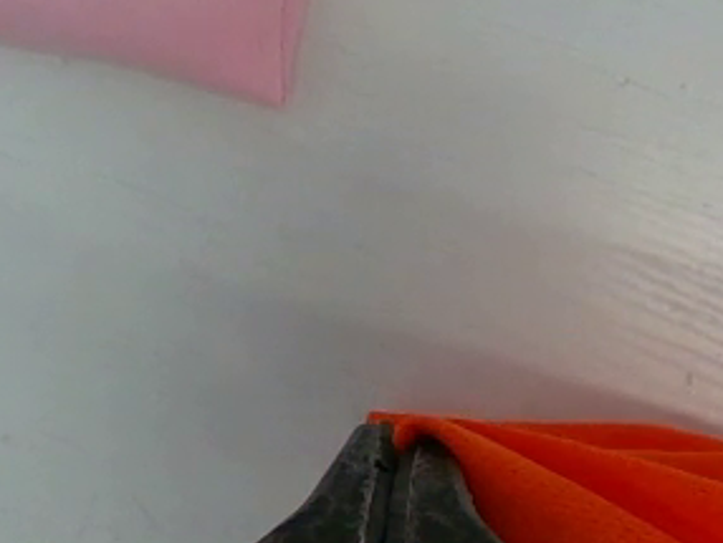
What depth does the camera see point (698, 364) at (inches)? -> Around 7.5 in.
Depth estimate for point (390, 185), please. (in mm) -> Around 203 mm.
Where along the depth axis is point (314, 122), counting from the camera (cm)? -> Around 20.5 cm.
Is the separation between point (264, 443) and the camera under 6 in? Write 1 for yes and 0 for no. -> 0
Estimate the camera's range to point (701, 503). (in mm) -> Around 171 mm.
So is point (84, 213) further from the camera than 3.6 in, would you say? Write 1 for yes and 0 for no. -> 1
